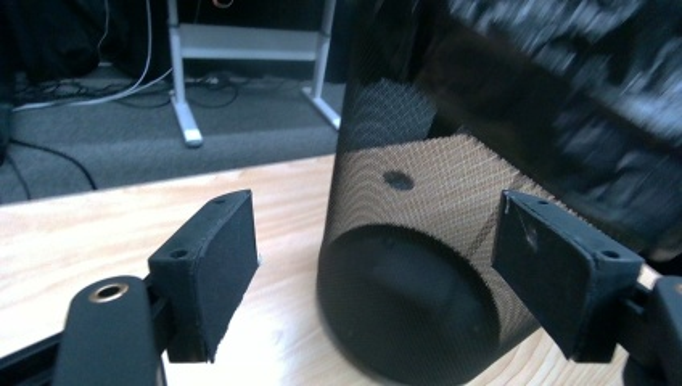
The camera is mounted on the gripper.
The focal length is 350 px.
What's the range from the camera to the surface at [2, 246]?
~31.6 centimetres
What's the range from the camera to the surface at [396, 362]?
~27.4 centimetres
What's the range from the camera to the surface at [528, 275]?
~8.6 centimetres
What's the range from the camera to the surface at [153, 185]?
~41.3 centimetres
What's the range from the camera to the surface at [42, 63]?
~153.2 centimetres
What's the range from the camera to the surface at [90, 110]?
~152.8 centimetres
